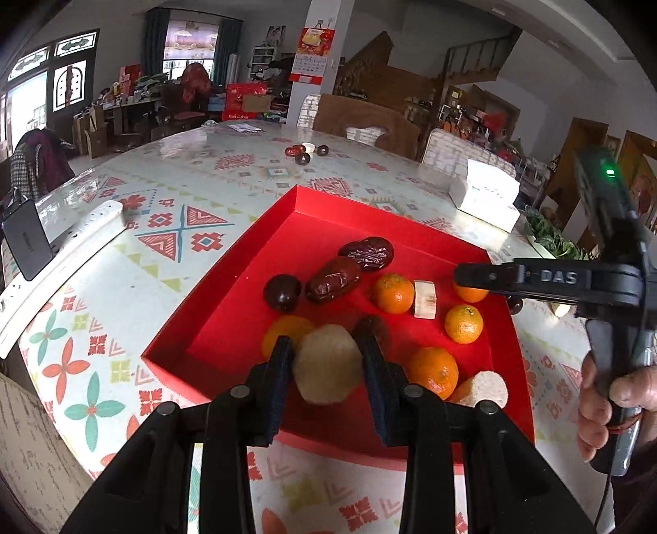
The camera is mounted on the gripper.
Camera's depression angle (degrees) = 40
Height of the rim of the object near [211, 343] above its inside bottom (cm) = 3.0
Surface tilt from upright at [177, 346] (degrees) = 3
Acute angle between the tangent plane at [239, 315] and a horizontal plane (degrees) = 0
